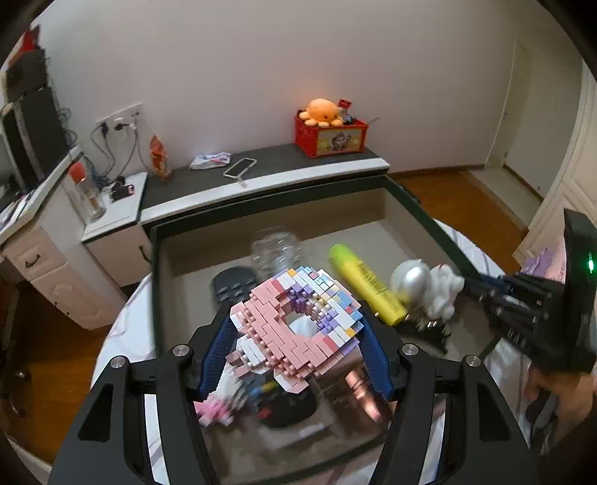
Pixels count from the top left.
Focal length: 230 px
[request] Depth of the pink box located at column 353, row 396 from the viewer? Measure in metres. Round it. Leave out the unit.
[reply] 0.13
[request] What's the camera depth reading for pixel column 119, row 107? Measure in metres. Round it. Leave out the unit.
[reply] 0.66
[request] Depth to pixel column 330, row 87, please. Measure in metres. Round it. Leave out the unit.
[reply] 1.00
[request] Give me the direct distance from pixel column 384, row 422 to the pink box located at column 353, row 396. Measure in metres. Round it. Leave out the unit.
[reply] 0.03
